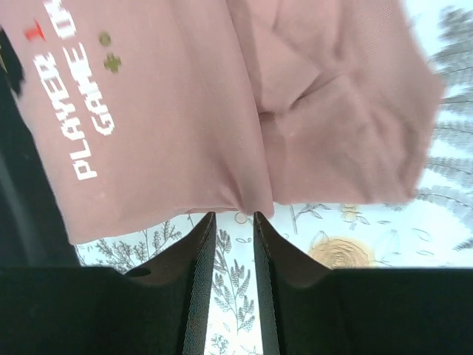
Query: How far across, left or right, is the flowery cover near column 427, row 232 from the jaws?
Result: right: 12.3 cm
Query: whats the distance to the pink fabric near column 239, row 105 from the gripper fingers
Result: 6.3 cm
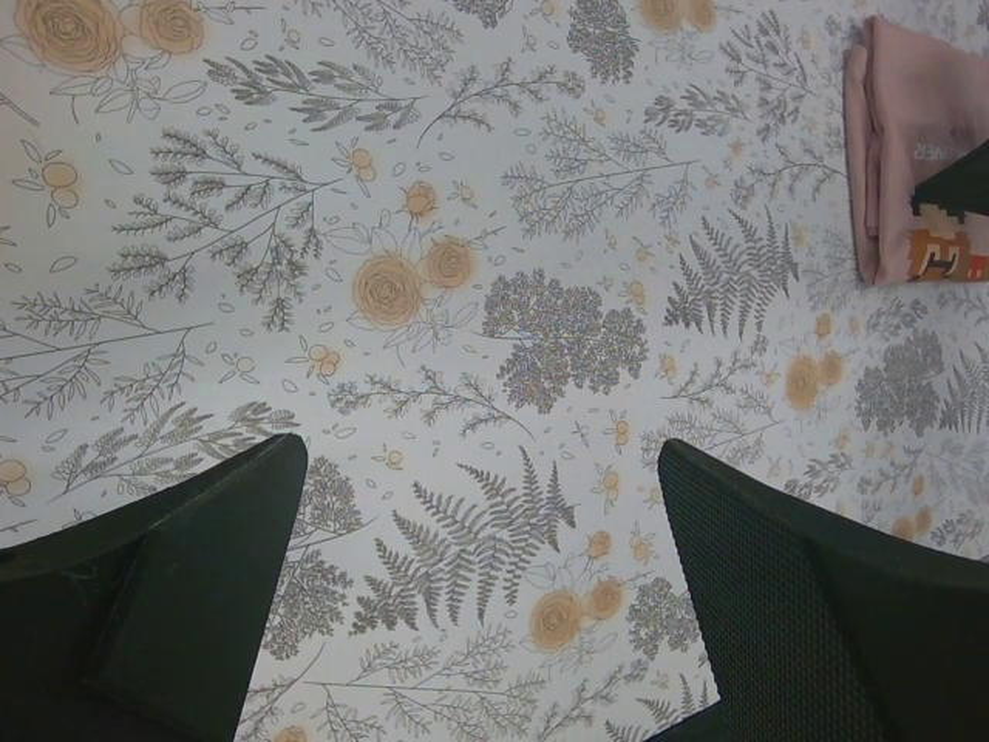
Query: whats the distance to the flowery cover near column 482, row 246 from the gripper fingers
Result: 23.3 cm
